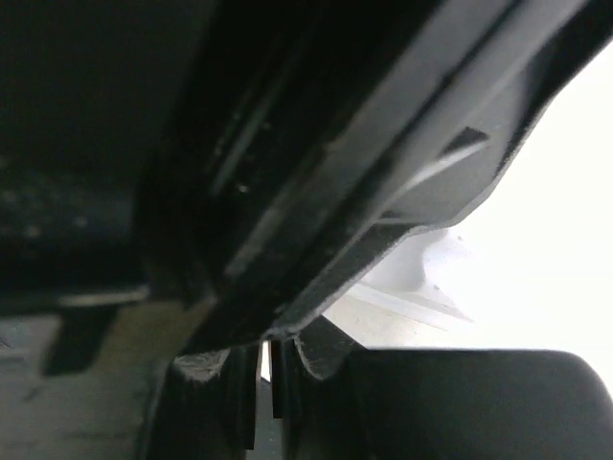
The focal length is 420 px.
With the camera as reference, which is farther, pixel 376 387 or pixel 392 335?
pixel 392 335

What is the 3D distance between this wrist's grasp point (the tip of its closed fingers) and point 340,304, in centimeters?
2.8

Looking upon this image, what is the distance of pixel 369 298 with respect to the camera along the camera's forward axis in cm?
14.8

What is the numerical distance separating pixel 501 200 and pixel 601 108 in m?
0.035

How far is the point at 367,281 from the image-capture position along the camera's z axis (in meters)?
0.147

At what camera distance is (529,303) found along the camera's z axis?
0.462 feet

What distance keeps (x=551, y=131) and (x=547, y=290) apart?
5.0cm

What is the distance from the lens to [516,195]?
131 millimetres

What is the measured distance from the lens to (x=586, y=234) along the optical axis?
132mm

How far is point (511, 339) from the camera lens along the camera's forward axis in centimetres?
14.5

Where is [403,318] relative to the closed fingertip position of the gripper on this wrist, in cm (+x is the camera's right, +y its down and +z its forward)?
(4.9, 1.3, 0.0)

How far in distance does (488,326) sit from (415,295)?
2.7 cm

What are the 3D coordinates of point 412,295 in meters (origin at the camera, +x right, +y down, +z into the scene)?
(0.036, 0.022, 0.146)

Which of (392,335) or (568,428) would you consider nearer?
(568,428)

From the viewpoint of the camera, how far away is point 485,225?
0.444 ft

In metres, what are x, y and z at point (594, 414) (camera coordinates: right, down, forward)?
(0.022, 0.014, 0.033)

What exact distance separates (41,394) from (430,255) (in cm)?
12.6

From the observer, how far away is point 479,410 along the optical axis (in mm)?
32

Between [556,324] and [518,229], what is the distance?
0.116 feet

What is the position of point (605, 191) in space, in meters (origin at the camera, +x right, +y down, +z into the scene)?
(0.087, -0.011, 0.128)

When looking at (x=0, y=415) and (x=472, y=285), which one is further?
(x=472, y=285)

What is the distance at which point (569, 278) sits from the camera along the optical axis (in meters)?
0.137

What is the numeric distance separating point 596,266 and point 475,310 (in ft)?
0.123
